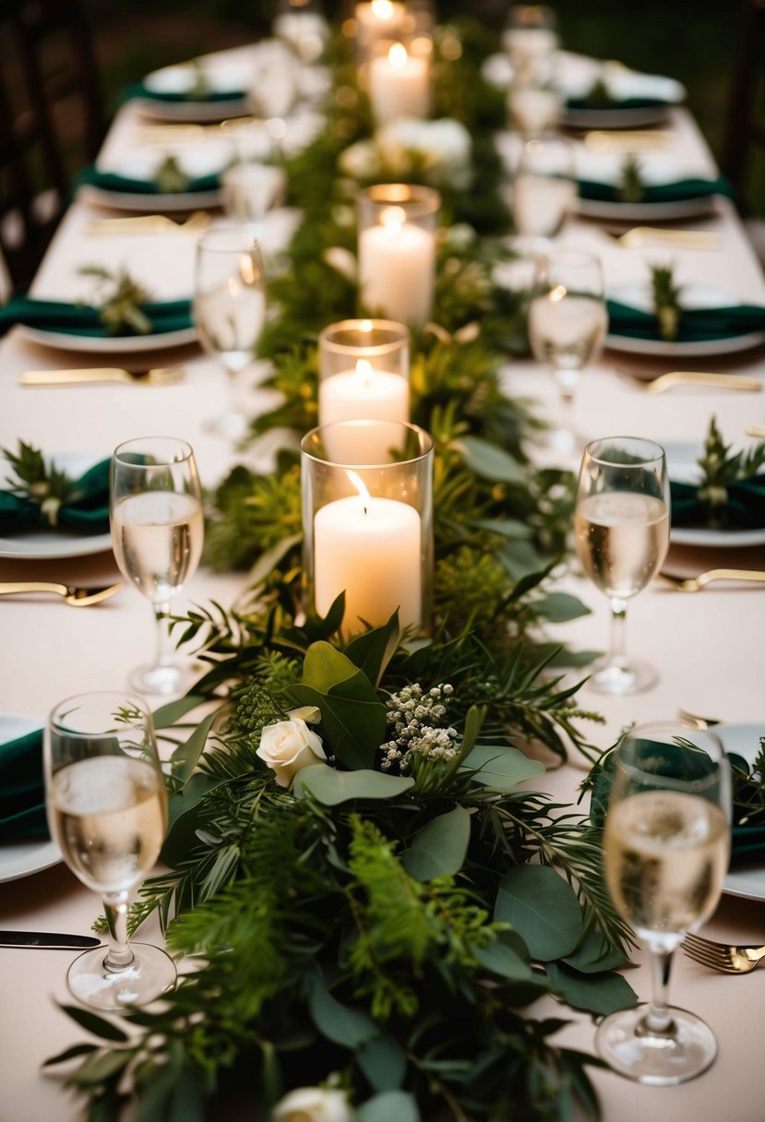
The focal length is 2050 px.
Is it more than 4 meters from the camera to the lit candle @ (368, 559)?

Nope

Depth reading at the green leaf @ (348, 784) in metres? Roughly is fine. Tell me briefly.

The depth is 1.4 meters.

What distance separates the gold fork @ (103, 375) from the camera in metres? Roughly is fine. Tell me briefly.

About 2.2 meters from the camera.

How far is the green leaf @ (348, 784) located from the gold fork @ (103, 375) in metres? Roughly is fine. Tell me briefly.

It comes to 0.9 meters.

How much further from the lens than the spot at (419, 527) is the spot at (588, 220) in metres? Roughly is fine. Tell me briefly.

Roughly 1.1 meters farther from the camera.

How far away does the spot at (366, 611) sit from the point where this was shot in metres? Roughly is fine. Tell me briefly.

The camera is 1.6 meters from the spot at (366, 611).

